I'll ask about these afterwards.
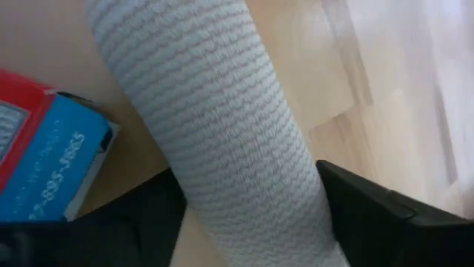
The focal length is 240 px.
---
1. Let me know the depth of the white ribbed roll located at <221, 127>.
7.1 cm
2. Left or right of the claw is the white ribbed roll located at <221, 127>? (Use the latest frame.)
Left
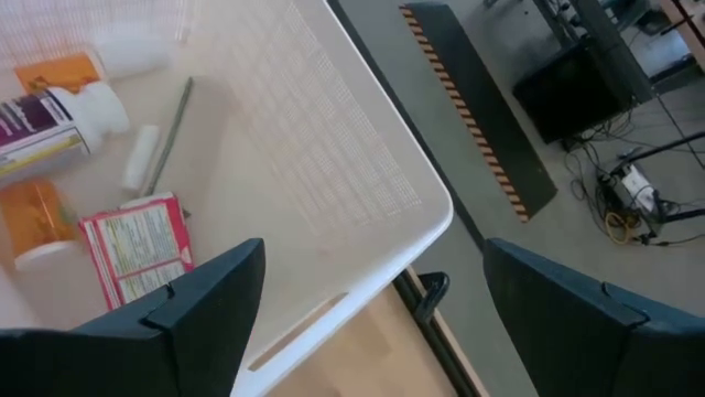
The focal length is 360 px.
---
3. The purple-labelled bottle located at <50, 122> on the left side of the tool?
Yes
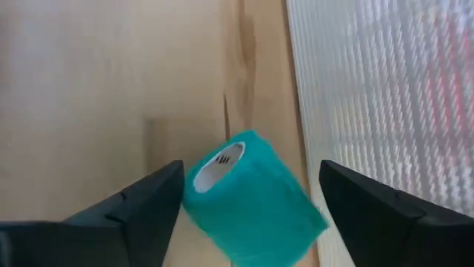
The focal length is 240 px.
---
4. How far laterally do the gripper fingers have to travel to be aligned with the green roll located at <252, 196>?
0.5 cm to the left
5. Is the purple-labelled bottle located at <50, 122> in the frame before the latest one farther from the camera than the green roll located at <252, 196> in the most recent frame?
Yes
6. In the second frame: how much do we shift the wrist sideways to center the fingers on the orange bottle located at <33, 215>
27.8 cm to the left
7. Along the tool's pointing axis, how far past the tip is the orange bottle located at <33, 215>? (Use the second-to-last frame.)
17.7 cm
